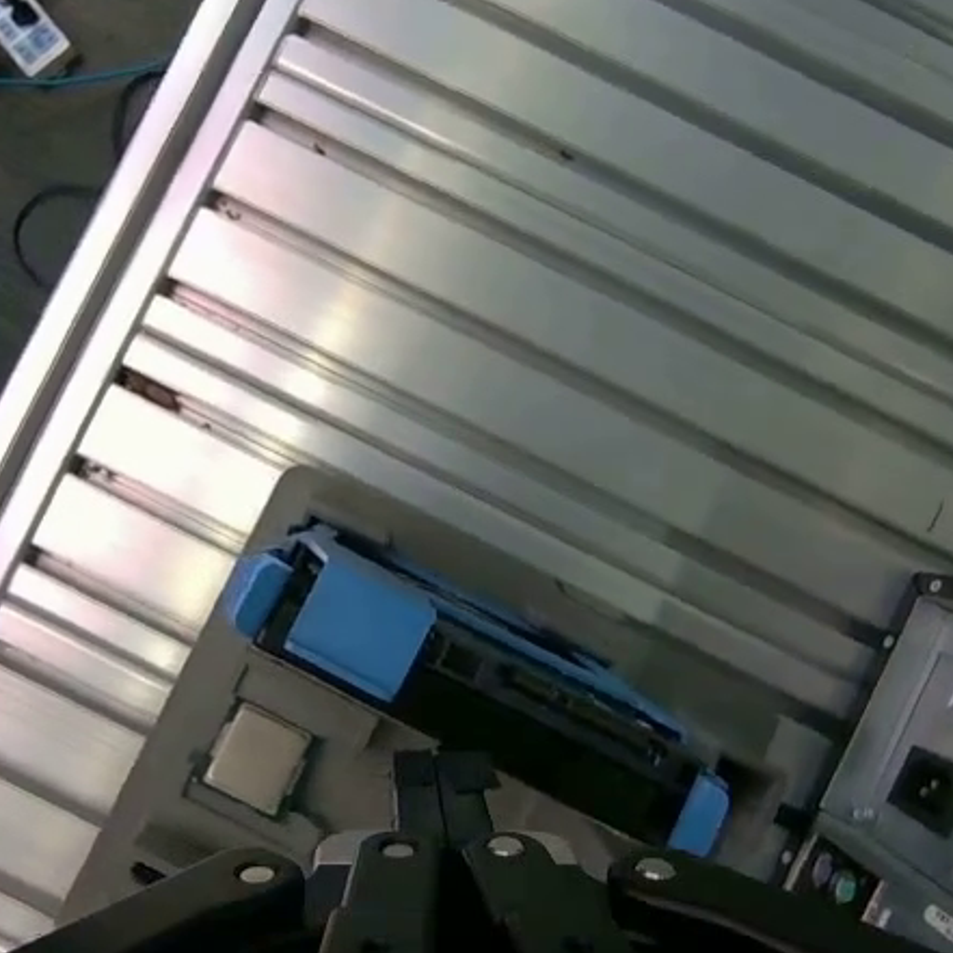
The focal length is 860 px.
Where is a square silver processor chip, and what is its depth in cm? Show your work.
Location: (260, 753)
Edge pixels: (238, 797), (277, 718)
Apparent size = sqrt((277 - 238)^2 + (797 - 718)^2) = 88 px
Real size: about 3.2 cm
Distance = focal length * real size / apparent size = 860 * 3.2 / 88 = 31.3 cm
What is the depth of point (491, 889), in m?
0.10
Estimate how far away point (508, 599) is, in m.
0.33
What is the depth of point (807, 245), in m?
0.35
